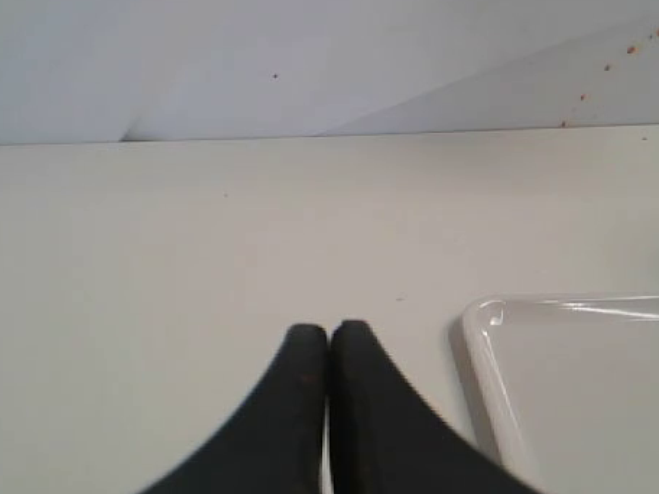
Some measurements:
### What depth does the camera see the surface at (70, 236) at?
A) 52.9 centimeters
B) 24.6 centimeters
A)

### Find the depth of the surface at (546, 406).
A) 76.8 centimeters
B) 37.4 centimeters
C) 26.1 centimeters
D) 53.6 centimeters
B)

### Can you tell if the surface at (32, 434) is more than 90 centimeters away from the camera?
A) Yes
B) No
B)

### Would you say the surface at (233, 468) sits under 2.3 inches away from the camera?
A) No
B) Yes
A)

